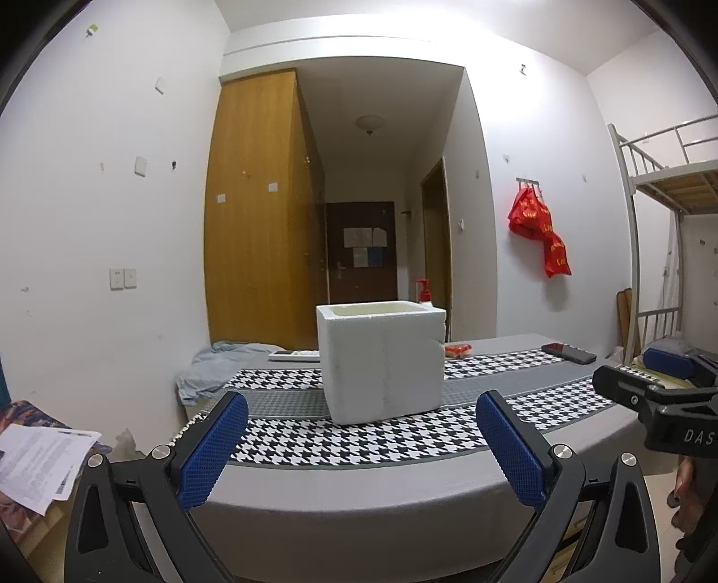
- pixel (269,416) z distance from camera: 41.0 centimetres
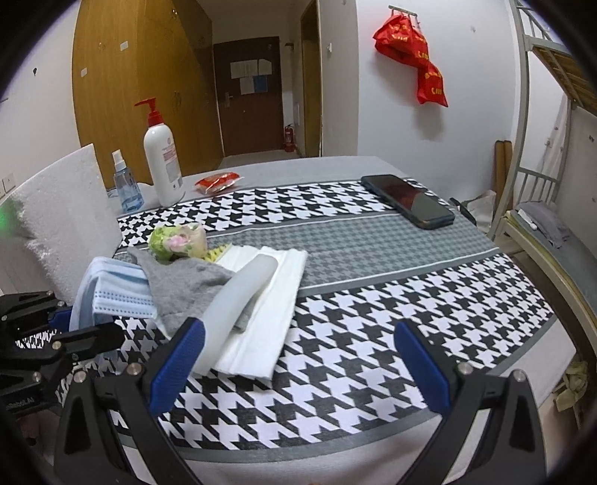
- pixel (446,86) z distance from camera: 95.9 centimetres
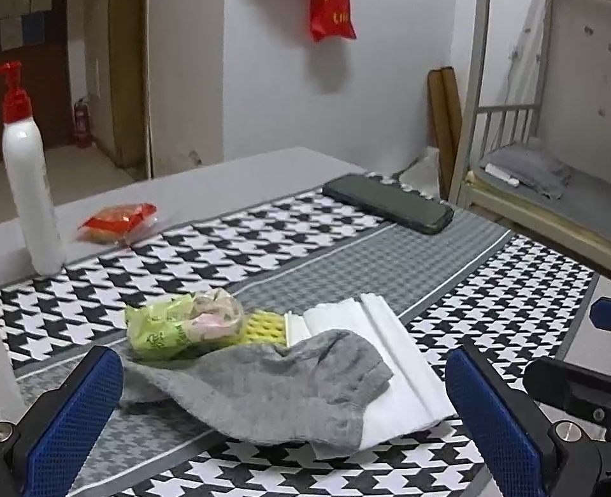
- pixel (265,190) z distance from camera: 51.4 centimetres
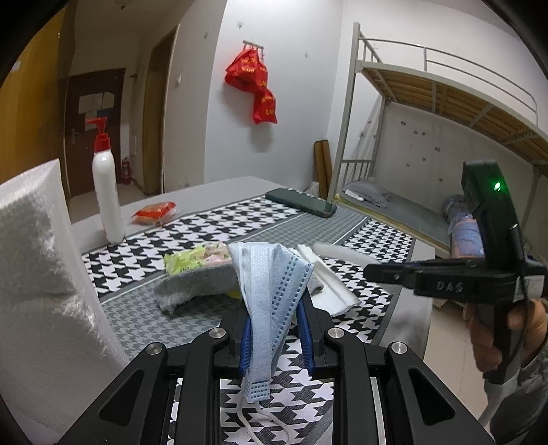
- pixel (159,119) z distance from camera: 202.8 centimetres
